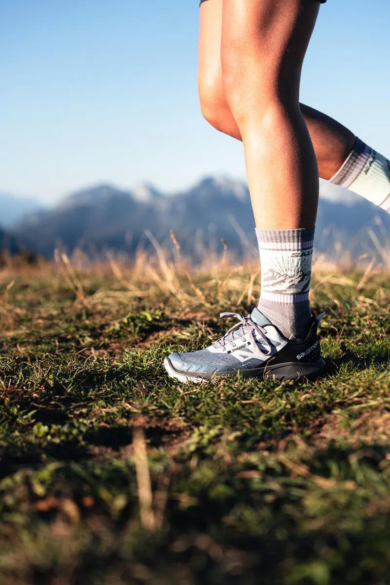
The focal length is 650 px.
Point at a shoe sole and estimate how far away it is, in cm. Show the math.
Location: (255, 372)
Edges: (168, 374), (324, 369)
Apparent size = √((324 − 168)² + (374 − 369)²) = 156 px
Actual size ≈ 27.0 cm
Distance from the camera = focal length × actual size ÷ apparent size = 650 × 27.0 ÷ 156 = 112.5 cm
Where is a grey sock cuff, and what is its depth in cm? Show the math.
Location: (285, 236)
Edges: (257, 237), (313, 234)
Apparent size = √((313 − 257)² + (237 − 234)²) = 56 px
Actual size ≈ 9.3 cm
Distance from the camera = focal length × actual size ÷ apparent size = 650 × 9.3 ÷ 56 = 107.9 cm
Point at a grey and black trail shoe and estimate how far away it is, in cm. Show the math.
Location: (251, 354)
Edges: (164, 362), (319, 347)
Apparent size = √((319 − 164)² + (362 − 347)²) = 156 px
Actual size ≈ 27.2 cm
Distance from the camera = focal length × actual size ÷ apparent size = 650 × 27.2 ÷ 156 = 113.3 cm
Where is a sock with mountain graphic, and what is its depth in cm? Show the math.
Location: (286, 279)
Edges: (284, 230), (289, 339)
Apparent size = √((289 − 284)² + (339 − 230)²) = 109 px
Actual size ≈ 18.6 cm
Distance from the camera = focal length × actual size ÷ apparent size = 650 × 18.6 ÷ 109 = 110.9 cm
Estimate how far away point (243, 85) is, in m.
1.056
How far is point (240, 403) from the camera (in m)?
1.041
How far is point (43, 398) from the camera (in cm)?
112.3
